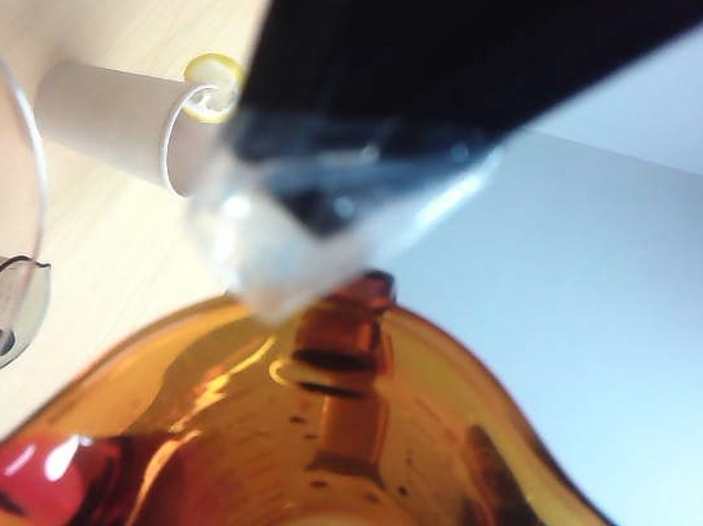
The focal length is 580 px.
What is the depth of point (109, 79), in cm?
34.5
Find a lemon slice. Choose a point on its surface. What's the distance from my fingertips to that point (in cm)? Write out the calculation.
Where the fingertips would meet: at (314, 443), depth ≈ 9.6 cm
Lemon slice: at (215, 69), depth ≈ 35.8 cm
Forward = object depth − fingertip depth = 35.8 − 9.6 = 26.2 cm
Right of the fingertips ≈ -8.5 cm
Down from the fingertips ≈ -12.8 cm
Straight-line distance = √(forward² + right² + down²) = √(26.2² + (-8.5)² + (-12.8)²) = 30.4 cm
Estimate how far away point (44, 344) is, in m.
0.426
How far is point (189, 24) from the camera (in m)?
0.491
